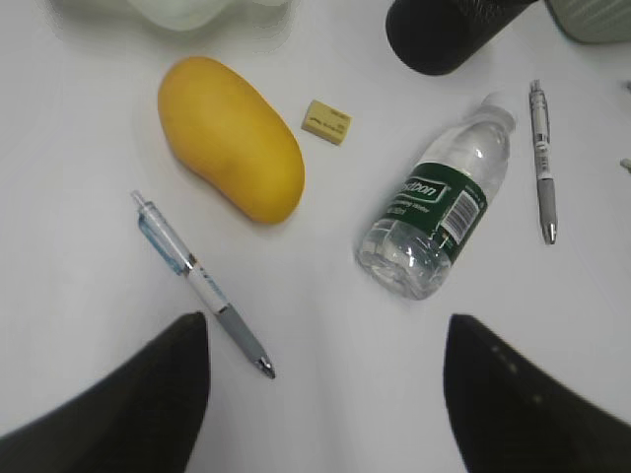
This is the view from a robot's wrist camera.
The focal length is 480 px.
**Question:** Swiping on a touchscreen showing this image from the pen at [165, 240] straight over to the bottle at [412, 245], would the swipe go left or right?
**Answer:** Right

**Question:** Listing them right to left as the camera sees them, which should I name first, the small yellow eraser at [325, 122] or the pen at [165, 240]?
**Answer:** The small yellow eraser

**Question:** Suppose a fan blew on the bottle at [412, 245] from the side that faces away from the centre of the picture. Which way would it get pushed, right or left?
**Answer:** Left

